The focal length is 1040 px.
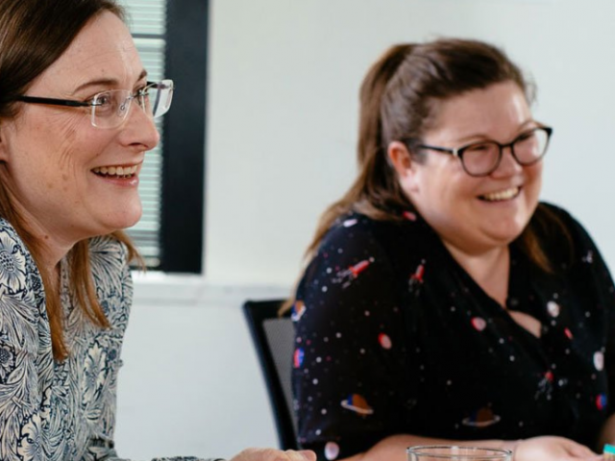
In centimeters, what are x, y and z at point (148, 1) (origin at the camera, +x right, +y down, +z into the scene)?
(-44, -64, 292)

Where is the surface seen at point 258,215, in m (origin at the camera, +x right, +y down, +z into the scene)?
(-0.13, -0.04, 2.80)

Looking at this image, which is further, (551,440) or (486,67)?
(486,67)

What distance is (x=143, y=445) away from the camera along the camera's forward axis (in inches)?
112

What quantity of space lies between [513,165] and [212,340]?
1176 mm

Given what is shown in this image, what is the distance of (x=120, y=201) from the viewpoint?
1359 mm

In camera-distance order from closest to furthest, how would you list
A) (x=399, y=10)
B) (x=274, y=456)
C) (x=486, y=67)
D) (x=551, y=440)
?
(x=274, y=456)
(x=551, y=440)
(x=486, y=67)
(x=399, y=10)

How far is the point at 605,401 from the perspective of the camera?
1.93 m

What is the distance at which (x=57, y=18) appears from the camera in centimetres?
131

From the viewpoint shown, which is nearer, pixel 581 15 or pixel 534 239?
pixel 534 239

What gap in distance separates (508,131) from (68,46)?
898 millimetres

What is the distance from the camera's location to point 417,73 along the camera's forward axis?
1966 mm

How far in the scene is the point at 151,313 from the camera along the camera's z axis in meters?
2.82

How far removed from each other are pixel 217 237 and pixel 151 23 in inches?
24.9

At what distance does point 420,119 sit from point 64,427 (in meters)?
0.90

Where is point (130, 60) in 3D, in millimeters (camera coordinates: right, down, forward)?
(-234, -225, 1383)

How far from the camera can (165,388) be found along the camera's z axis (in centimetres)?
282

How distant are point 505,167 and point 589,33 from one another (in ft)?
3.42

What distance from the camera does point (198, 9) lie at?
9.45ft

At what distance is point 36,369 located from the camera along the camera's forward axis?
3.99 feet

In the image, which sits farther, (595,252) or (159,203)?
(159,203)

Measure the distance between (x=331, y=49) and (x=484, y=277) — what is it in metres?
1.03

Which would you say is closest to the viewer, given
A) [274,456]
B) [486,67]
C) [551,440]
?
[274,456]
